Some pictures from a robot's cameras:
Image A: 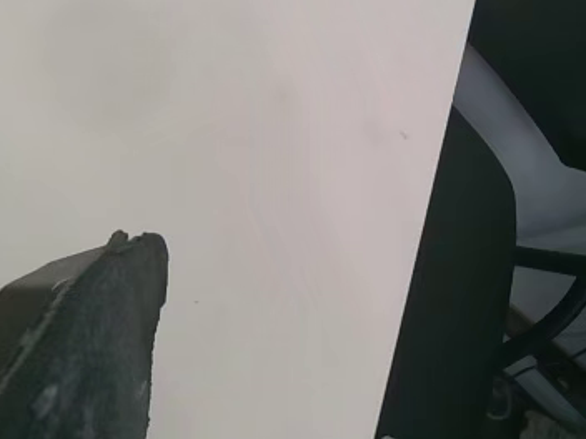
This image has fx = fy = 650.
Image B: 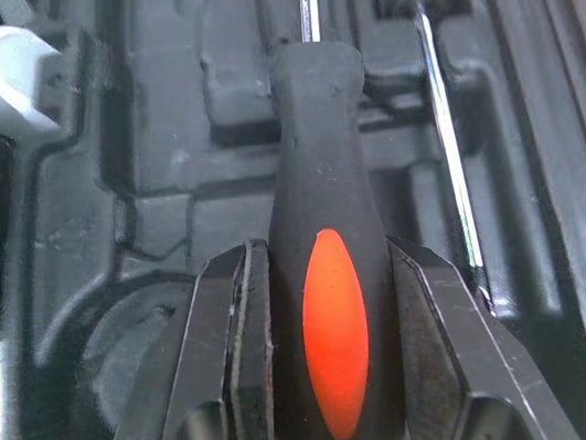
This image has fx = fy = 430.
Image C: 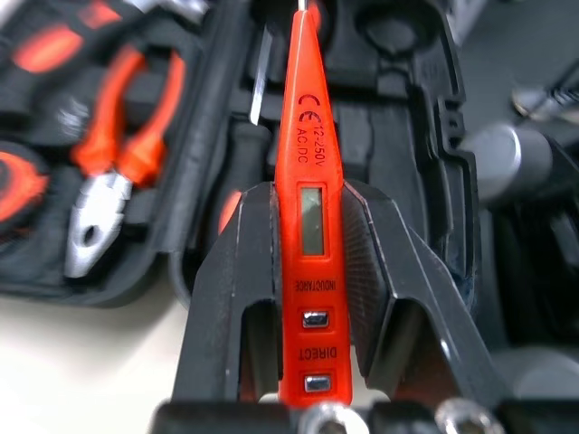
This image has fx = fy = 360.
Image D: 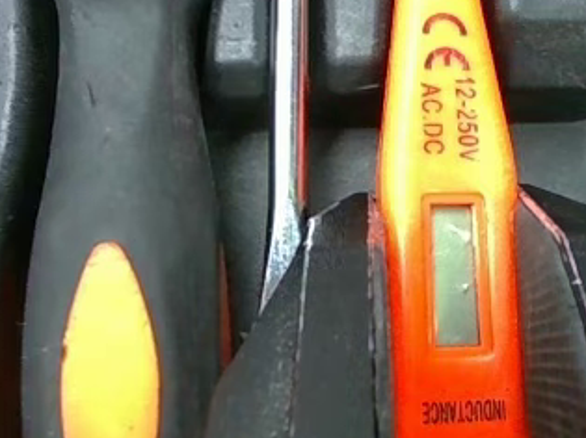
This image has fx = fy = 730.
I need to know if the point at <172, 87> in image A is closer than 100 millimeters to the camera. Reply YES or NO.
NO
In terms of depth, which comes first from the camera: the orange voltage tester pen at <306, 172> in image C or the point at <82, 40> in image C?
the orange voltage tester pen at <306, 172> in image C
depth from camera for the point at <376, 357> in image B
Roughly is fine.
71 millimeters
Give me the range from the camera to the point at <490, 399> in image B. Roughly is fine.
53 millimeters
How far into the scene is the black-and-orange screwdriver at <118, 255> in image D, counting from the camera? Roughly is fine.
91 millimeters
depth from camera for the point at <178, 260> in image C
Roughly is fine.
160 millimeters
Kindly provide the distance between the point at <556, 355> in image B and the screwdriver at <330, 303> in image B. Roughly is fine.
63 millimeters
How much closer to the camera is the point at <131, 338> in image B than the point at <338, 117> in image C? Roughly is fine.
89 millimeters
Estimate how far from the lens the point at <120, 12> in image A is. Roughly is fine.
188 millimeters
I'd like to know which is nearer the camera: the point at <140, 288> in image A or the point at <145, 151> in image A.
the point at <140, 288> in image A
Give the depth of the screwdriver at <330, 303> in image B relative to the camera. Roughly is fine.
70 millimeters
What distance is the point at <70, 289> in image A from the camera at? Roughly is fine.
73 millimeters
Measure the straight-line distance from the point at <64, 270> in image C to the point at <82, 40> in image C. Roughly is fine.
144 millimeters
